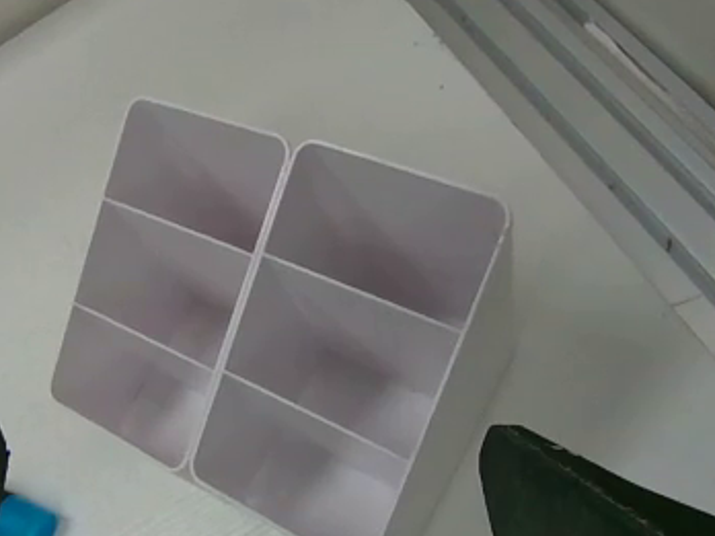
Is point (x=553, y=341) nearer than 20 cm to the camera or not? no
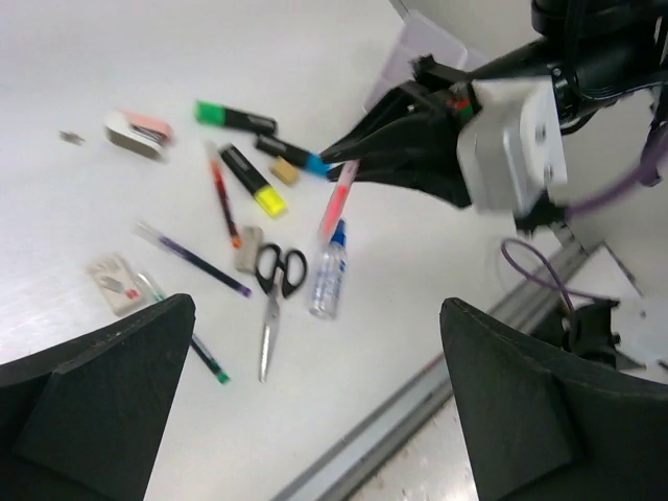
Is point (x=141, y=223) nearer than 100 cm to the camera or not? yes
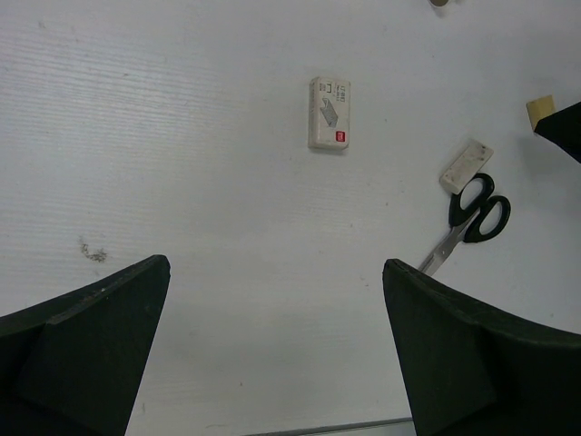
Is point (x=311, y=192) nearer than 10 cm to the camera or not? no
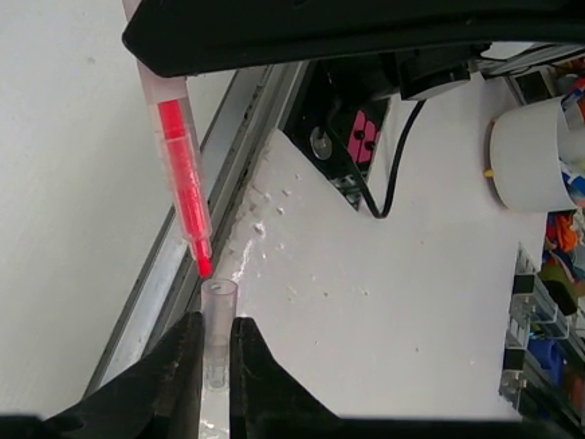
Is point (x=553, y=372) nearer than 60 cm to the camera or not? no
